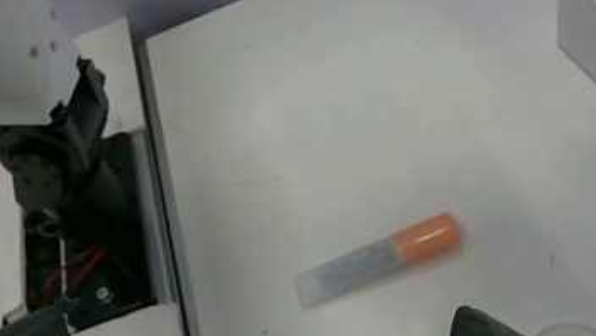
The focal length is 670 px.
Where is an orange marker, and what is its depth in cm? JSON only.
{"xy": [381, 260], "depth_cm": 45.7}
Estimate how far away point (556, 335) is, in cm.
39.1
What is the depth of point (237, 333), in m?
0.463
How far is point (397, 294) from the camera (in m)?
0.443
